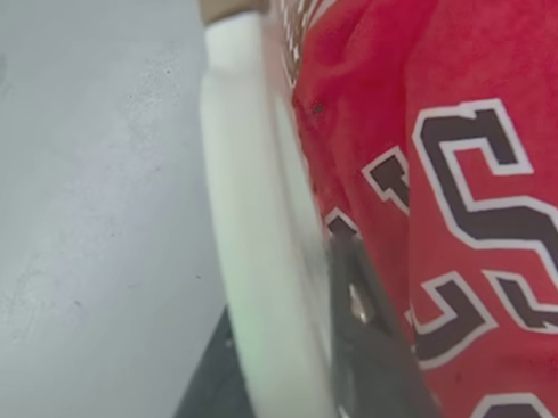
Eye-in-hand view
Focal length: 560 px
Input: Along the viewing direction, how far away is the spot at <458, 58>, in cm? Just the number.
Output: 16.0
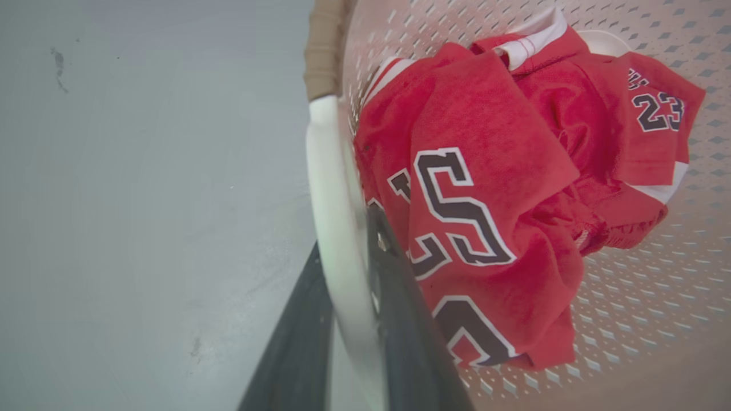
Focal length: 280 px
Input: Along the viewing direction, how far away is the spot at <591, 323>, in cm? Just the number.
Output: 18.5
